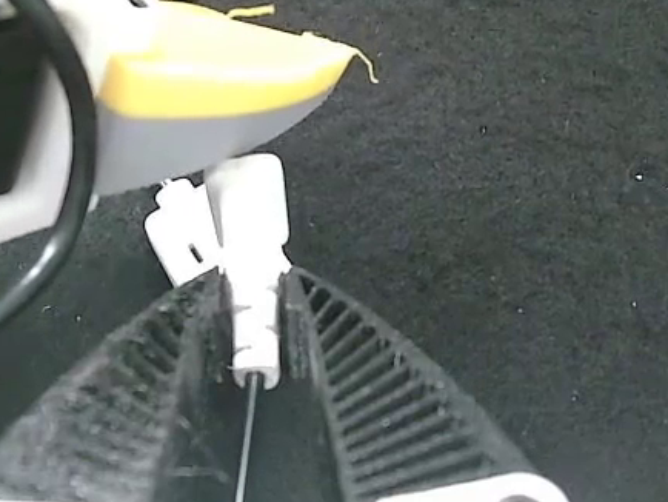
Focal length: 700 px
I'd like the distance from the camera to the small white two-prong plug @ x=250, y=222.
roughly 12.8 cm

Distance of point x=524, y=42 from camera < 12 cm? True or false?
false

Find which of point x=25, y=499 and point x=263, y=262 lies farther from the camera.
point x=263, y=262

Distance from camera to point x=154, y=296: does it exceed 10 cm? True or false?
true

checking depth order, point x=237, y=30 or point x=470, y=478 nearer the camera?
point x=470, y=478

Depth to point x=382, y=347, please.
roughly 10.8 cm

